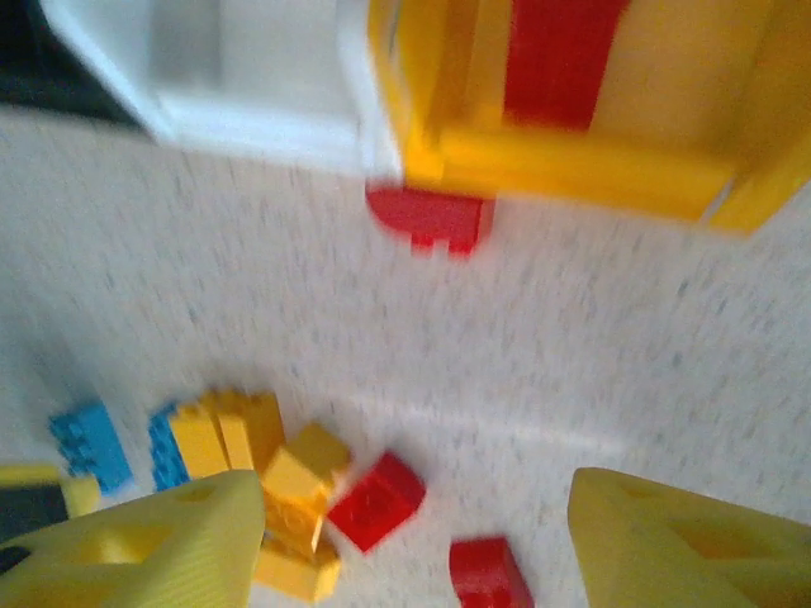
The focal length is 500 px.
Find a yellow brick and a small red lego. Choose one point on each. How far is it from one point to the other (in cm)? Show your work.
Yellow brick: at (308, 579), depth ≈ 28.1 cm
Small red lego: at (387, 497), depth ≈ 25.2 cm
Offset across the image ≈ 7.5 cm
Depth offset = 28.1 - 25.2 = 2.9 cm
Total distance = sqrt(offset across the image^2 + depth offset^2) = sqrt(7.5^2 + 2.9^2) = 8.0 cm
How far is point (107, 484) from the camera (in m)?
0.342
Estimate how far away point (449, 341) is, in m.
0.240
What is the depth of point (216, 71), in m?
0.233
